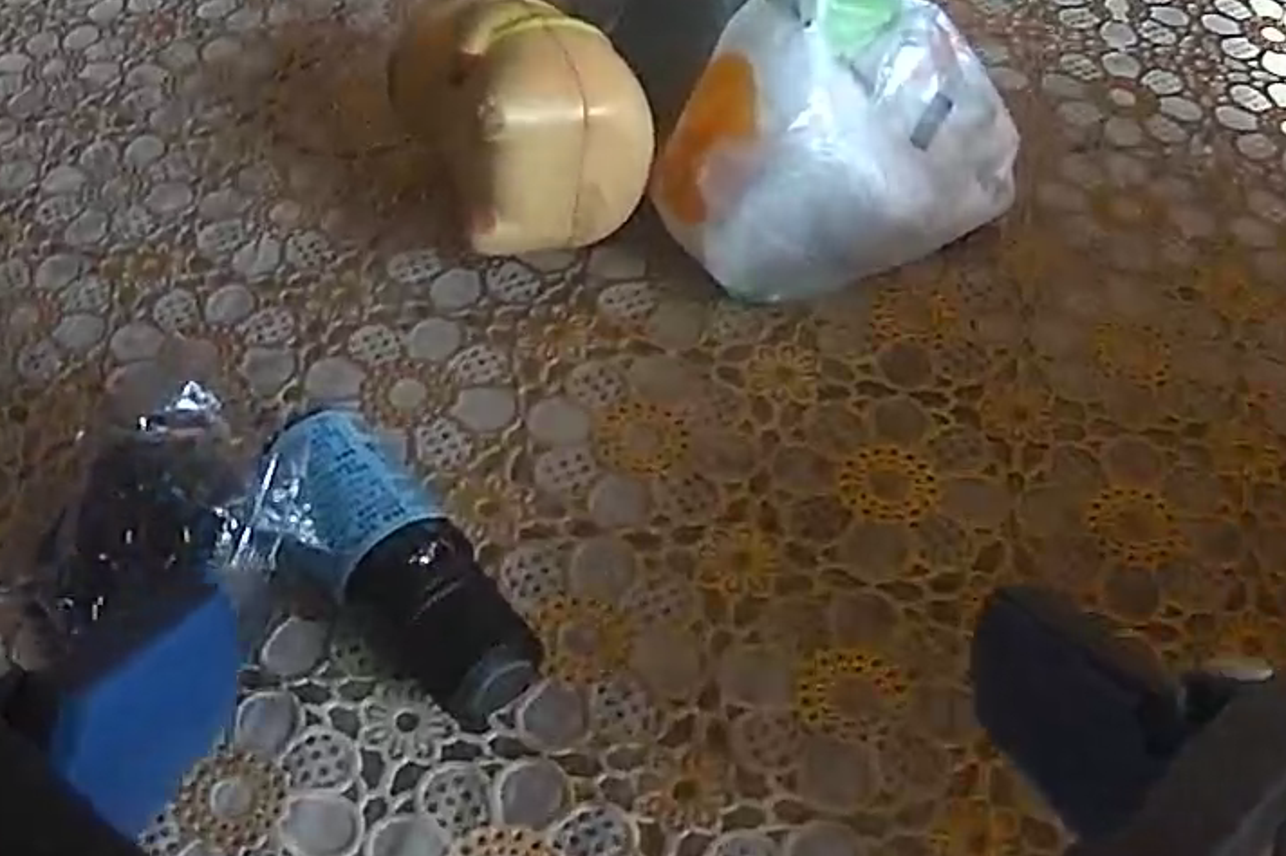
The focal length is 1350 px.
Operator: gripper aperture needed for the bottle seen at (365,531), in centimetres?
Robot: 2.3 cm.
